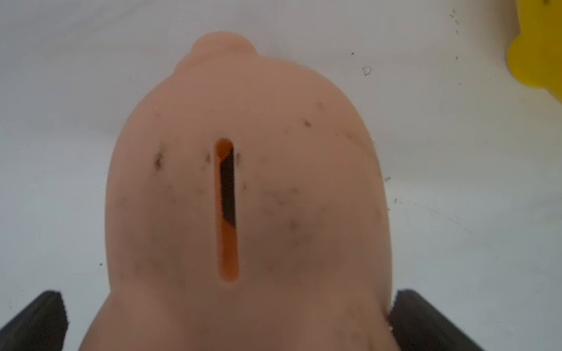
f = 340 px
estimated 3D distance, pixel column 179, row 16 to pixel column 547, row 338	23.0 cm
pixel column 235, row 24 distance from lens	17.6 cm
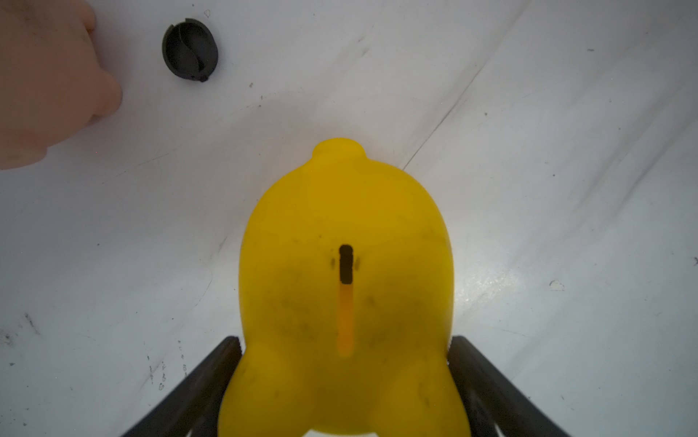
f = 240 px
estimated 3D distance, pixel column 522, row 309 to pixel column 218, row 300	22.0 cm
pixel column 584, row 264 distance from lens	16.8 cm
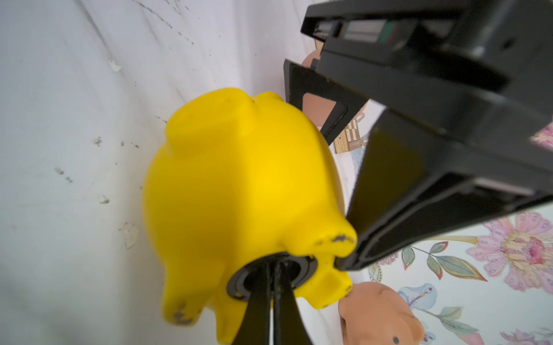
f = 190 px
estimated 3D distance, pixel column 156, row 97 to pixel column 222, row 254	11.3 cm
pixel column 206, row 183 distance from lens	7.2 cm
